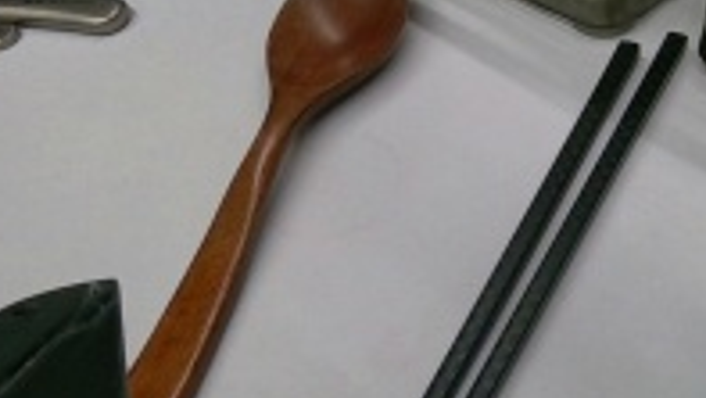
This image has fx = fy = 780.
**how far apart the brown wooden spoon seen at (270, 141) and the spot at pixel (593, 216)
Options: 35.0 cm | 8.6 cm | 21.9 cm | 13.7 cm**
8.6 cm

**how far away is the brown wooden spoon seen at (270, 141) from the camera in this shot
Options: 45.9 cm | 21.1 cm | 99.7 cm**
21.1 cm

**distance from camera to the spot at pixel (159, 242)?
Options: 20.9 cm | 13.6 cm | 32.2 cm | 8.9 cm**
20.9 cm

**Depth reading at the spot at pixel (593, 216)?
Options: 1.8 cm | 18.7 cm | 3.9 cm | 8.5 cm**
18.7 cm

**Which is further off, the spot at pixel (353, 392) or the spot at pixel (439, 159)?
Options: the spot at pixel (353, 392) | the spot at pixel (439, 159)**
the spot at pixel (439, 159)

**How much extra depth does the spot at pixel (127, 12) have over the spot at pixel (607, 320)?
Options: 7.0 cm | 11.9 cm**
11.9 cm

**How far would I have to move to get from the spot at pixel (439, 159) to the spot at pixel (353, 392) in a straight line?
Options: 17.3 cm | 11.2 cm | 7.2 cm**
7.2 cm

